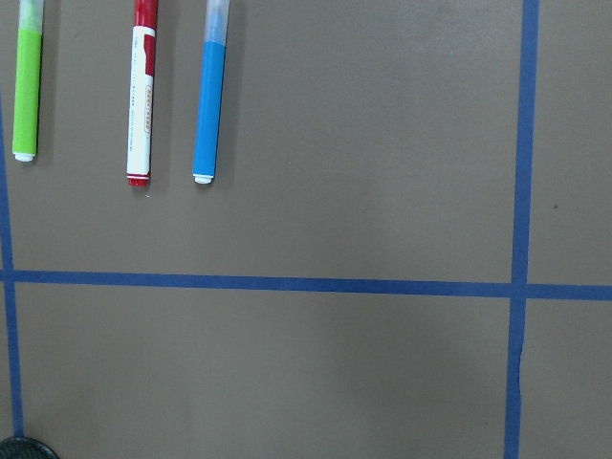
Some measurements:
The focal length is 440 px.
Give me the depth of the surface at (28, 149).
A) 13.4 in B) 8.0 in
A

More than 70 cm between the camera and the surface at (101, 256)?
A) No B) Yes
A

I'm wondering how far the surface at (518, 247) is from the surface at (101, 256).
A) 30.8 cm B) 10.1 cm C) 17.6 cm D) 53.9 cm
A

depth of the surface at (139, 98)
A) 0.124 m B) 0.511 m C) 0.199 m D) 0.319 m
D

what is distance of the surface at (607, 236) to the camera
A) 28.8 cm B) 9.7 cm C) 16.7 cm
A

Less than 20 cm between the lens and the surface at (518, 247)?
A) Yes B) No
B

